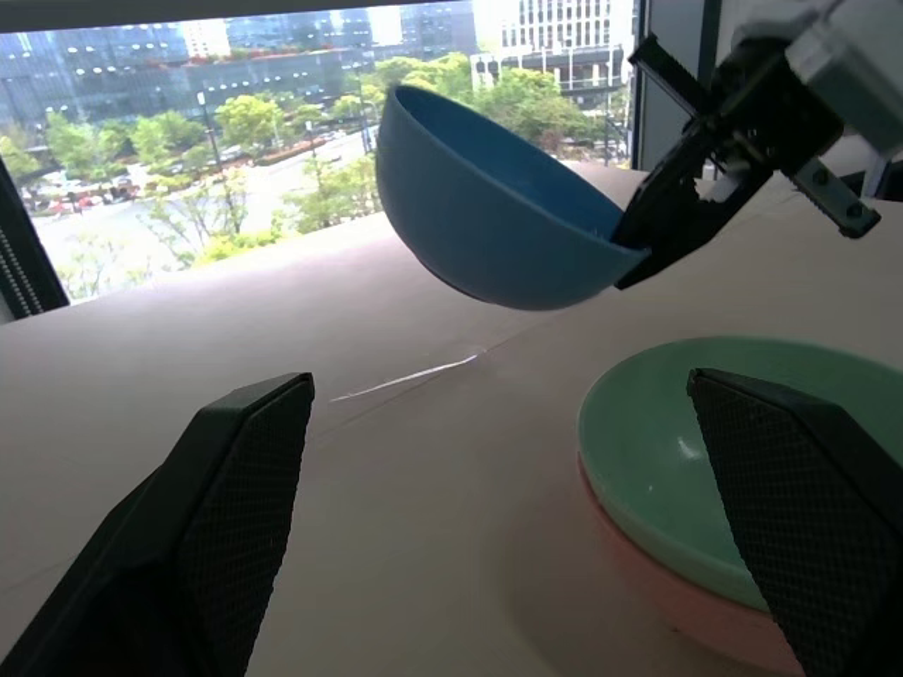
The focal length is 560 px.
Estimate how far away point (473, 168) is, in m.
0.211
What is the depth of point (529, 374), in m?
0.370
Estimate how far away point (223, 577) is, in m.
0.065
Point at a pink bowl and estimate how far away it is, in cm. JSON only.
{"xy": [682, 610], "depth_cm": 17.5}
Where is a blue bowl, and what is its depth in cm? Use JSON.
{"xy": [490, 212], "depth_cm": 21.6}
